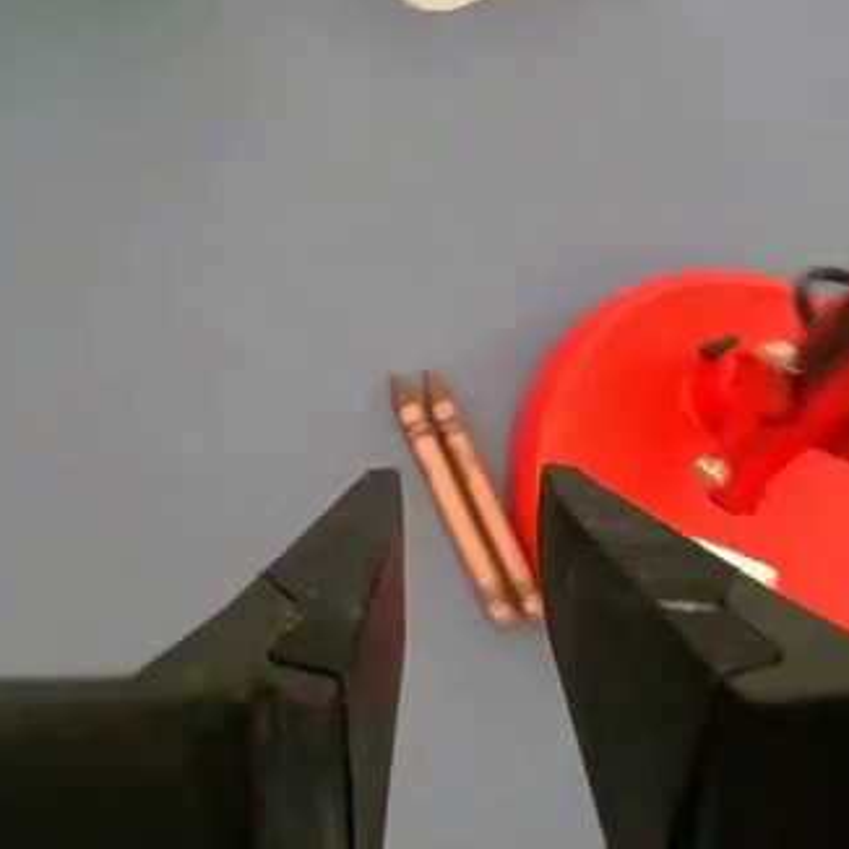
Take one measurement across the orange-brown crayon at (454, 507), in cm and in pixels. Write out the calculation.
Real span ≈ 9.2 cm
Edge pixels: (393, 375), (508, 623)
Span in pixels = sqrt((508 - 393)^2 + (623 - 375)^2) = 273 px
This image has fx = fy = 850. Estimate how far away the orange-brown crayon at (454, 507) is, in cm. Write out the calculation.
Depth = focal length * real span / span in pixels = 850 * 9.2 / 273 = 28.6 cm
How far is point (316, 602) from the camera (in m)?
0.070
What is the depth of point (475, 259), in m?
0.317
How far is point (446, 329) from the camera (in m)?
0.309
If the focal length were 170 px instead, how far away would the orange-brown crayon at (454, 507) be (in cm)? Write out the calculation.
Depth = focal length * real span / span in pixels = 170 * 9.2 / 273 = 5.7 cm
